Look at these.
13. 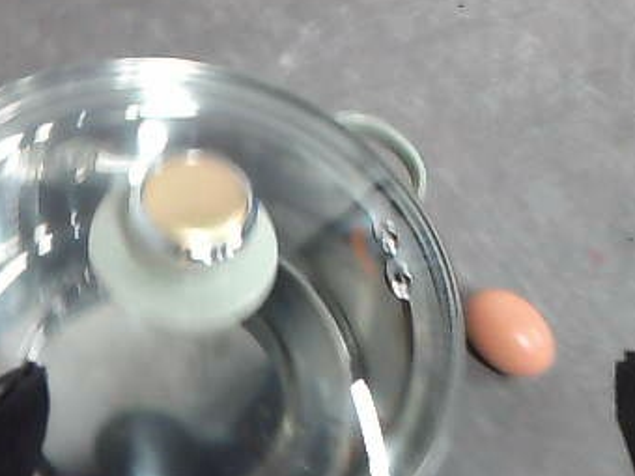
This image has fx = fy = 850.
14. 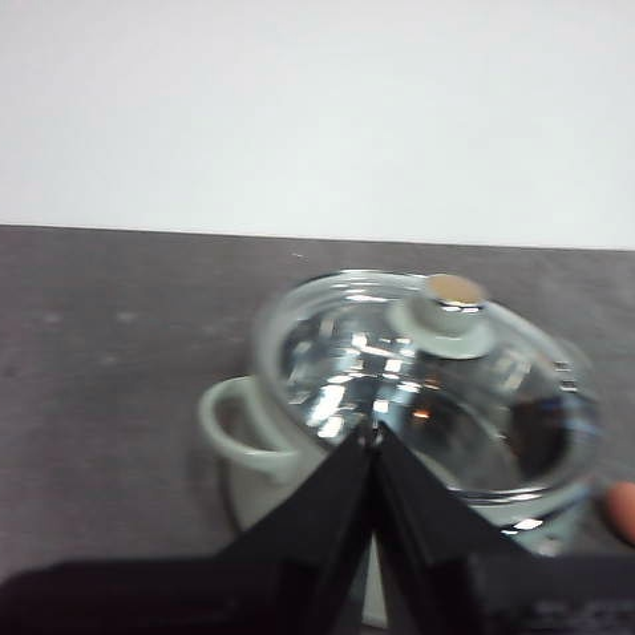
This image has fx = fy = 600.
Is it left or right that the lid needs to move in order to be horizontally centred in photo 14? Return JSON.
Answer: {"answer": "left"}
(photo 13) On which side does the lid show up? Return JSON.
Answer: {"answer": "left"}
